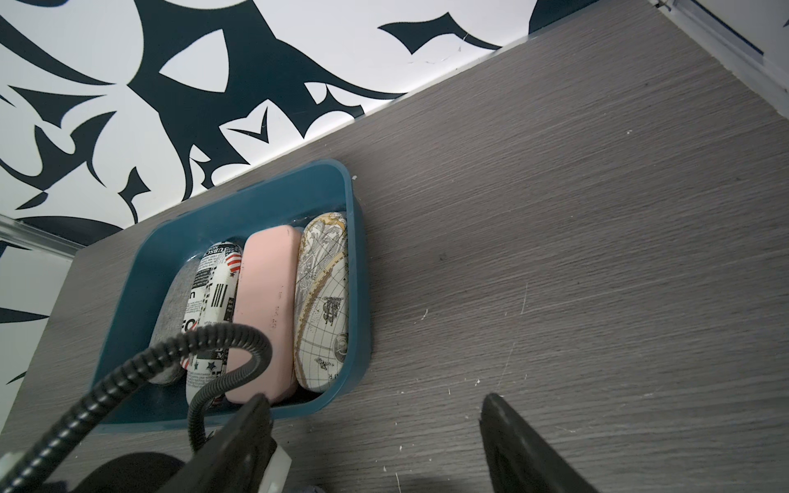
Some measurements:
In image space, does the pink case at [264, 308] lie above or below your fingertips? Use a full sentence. In the picture, the pink case at [264, 308] is above the fingertips.
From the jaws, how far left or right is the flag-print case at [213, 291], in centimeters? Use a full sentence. Relative to the jaws, the side-to-side position of the flag-print case at [213, 291] is 18.3 centimeters left.
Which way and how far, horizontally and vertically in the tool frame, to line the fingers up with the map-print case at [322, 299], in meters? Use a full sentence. In the end effector's frame, pointing the fingers straight at the map-print case at [322, 299] calls for a shift of 0.054 meters left and 0.061 meters down.
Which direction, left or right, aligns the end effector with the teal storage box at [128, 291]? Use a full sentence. Horizontally, the teal storage box at [128, 291] is offset from the gripper to the left.
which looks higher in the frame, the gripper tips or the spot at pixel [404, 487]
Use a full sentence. The gripper tips are higher in the frame.
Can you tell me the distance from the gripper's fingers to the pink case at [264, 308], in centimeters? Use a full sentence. Measured from the fingertips, the pink case at [264, 308] is 21.1 centimeters away.
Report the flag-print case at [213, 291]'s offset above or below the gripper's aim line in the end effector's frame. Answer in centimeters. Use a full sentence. The up/down offset of the flag-print case at [213, 291] from the tool axis, in the gripper frame, is 8.5 centimeters down.
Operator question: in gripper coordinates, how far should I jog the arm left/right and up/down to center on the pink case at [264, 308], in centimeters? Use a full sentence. The sideways and vertical offset from the gripper's axis to the pink case at [264, 308] is 11.6 centimeters left and 8.2 centimeters down.
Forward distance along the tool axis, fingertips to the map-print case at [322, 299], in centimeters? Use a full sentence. In the pointing direction, the distance still to close between the jaws and the map-print case at [322, 299] is 14.0 centimeters.
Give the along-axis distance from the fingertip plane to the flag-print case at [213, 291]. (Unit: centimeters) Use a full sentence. Along the gripper's pointing direction, the flag-print case at [213, 291] lies ahead of the fingertips by 18.6 centimeters.
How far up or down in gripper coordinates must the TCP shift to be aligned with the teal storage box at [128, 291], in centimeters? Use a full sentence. In the gripper frame, the vertical correction needed to align with the teal storage box at [128, 291] is 12.6 centimeters down.
